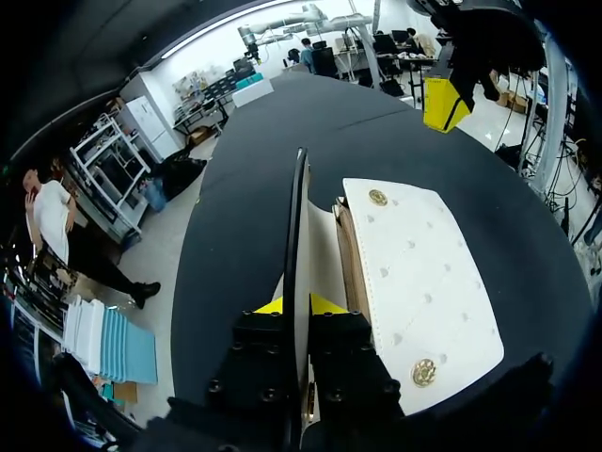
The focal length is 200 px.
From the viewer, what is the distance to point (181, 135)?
13.574 ft

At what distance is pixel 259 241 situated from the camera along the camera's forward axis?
0.317 metres

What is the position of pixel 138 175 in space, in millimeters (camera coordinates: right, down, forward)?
(-2981, -892, 2685)

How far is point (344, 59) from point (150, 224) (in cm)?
508.4

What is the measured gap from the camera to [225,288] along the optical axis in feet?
0.915

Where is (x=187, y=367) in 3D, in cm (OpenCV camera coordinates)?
(-17.0, 21.6, 20.5)

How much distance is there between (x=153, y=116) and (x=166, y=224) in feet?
10.375

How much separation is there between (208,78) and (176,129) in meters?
1.568

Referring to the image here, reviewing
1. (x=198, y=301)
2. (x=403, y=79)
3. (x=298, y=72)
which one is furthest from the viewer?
(x=403, y=79)

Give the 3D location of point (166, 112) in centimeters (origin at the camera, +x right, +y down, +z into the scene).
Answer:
(-339.4, -280.9, 357.3)

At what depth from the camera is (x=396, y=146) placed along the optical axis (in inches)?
13.93

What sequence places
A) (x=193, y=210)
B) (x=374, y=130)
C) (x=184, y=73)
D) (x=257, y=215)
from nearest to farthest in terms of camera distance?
1. (x=257, y=215)
2. (x=374, y=130)
3. (x=193, y=210)
4. (x=184, y=73)

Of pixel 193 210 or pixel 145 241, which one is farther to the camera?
pixel 145 241

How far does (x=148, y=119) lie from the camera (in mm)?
2989

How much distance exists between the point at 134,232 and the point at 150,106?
123.48 inches

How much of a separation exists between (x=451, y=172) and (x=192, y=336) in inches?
19.81

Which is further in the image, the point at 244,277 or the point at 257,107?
the point at 257,107

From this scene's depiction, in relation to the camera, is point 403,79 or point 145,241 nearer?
point 145,241

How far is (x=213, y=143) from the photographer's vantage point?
3.792 m

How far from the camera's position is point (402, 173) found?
0.993 feet

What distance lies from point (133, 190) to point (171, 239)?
1938 millimetres

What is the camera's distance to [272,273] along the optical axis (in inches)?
10.63

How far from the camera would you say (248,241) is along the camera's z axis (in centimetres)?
32.6
